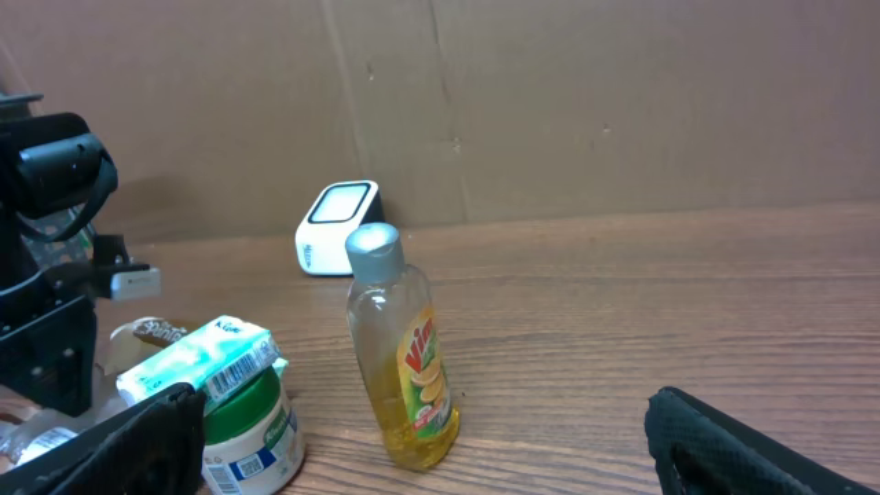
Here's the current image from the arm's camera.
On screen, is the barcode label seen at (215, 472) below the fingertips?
Yes.
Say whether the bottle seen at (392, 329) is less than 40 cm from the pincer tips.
Yes.
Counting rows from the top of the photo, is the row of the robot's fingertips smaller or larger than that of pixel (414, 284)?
Larger.
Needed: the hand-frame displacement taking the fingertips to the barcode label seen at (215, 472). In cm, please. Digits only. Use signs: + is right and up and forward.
(-13.8, -17.2, 11.9)
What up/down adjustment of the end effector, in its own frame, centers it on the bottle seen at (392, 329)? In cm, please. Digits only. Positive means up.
-7.8
